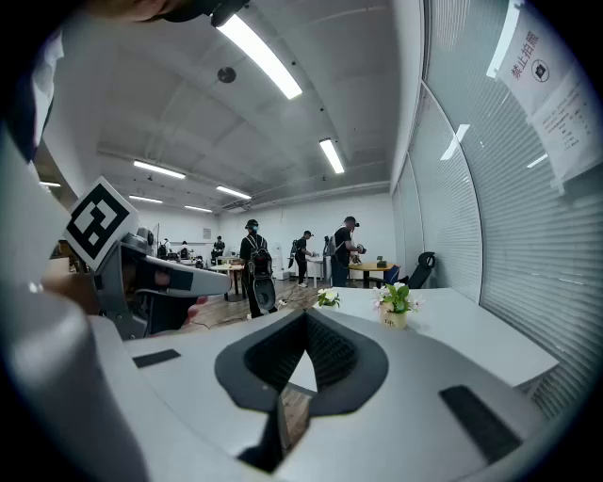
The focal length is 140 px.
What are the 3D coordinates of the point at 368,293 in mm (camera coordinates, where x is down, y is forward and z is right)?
(413, 998, 488)

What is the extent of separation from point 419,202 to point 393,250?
2.141m

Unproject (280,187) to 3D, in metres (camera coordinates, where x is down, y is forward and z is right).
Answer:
(-1.725, 4.571, -0.824)

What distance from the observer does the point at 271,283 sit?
6.513ft

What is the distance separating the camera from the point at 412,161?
153.6cm

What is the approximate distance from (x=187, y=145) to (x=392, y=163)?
15.680 feet

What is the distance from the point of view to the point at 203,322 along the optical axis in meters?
1.773

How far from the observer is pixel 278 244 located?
5.005 m

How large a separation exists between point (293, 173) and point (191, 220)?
4.416m

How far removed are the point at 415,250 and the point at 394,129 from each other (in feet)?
7.031

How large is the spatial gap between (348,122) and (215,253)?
18.265 ft

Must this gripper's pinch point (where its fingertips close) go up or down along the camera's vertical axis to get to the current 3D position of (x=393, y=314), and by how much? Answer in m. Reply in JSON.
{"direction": "down", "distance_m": 0.263}

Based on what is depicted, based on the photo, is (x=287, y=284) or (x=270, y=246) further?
(x=270, y=246)

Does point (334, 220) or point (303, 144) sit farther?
point (334, 220)

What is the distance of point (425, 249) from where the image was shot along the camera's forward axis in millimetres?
1432

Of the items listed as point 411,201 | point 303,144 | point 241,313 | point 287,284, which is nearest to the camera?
point 411,201

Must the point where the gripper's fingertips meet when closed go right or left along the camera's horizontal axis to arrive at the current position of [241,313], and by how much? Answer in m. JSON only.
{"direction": "left", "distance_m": 1.110}

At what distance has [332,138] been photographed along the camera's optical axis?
2.931 metres

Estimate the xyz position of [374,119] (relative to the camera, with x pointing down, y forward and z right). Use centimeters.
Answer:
(-244.5, 220.9, 141.0)

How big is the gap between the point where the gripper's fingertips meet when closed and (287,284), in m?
4.188

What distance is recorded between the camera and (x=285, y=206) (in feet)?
16.785

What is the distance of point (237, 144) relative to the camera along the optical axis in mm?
2842

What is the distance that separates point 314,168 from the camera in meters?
4.101

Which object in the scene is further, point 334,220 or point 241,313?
point 334,220

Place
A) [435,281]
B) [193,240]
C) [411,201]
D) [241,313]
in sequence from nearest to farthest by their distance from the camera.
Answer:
[435,281]
[411,201]
[241,313]
[193,240]

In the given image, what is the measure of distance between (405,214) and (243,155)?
3.979m

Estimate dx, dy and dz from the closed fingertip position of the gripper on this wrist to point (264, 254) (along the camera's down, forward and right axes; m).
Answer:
(0.170, 1.908, -0.583)
